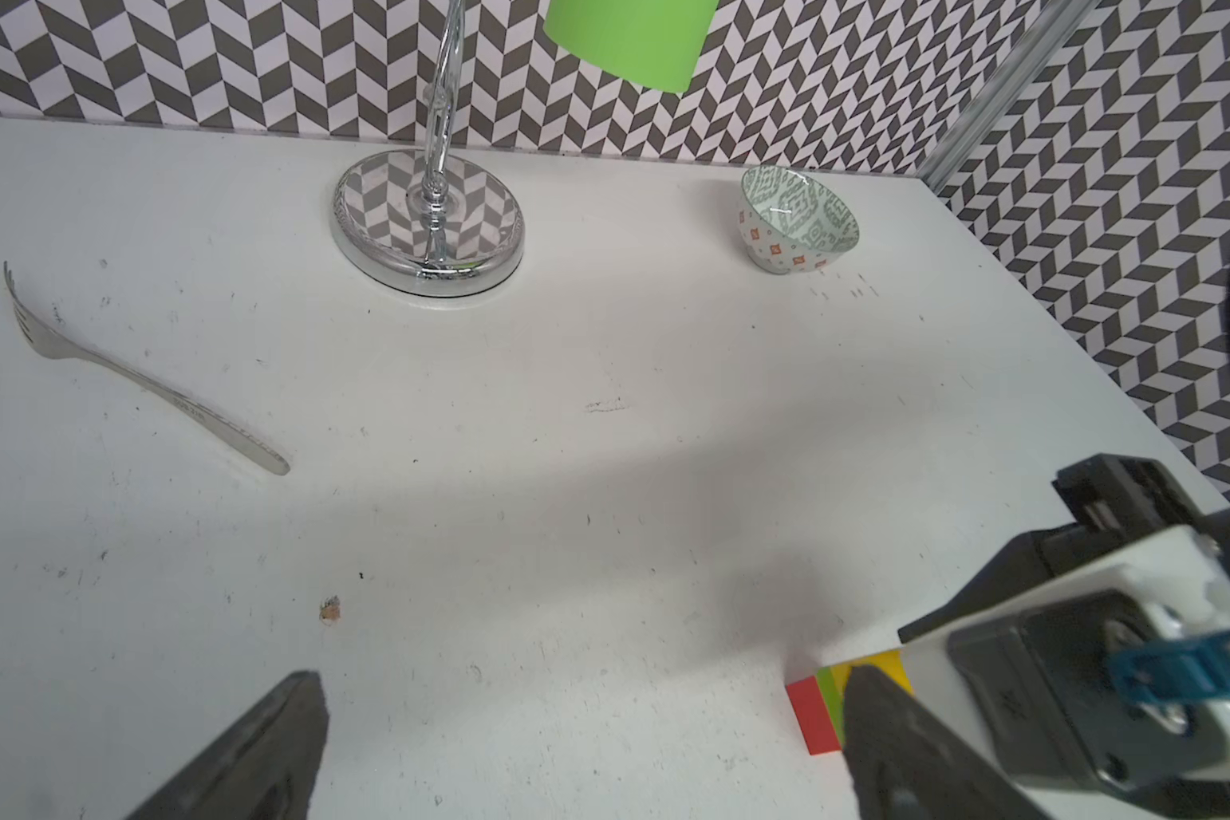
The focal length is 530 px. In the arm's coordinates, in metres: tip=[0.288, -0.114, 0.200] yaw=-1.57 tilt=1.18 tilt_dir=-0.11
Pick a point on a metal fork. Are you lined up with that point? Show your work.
Metal fork: pixel (45, 339)
Where the gripper would land if lowered straight down: (447, 779)
Gap right in the picture ≈ -0.236 m
Gap up in the picture ≈ 0.176 m
Picture right, in the arm's axes = (cos(yaw), sin(yaw)) = (cos(-1.57), sin(-1.57)) = (0.001, -1.000)
Picture up, in the arm's axes = (-sin(yaw), cos(yaw)) = (1.000, 0.001)
Move = gap right · picture right + gap up · picture up = -0.236 · (0.001, -1.000) + 0.176 · (1.000, 0.001) = (0.176, 0.236) m
New position = tip + move = (0.288, -0.114) + (0.176, 0.236) = (0.464, 0.122) m
Length of the move = √(0.176² + 0.236²) = 0.294 m
Lined up (within 0.02 m)? 0.294 ≥ 0.02, so no
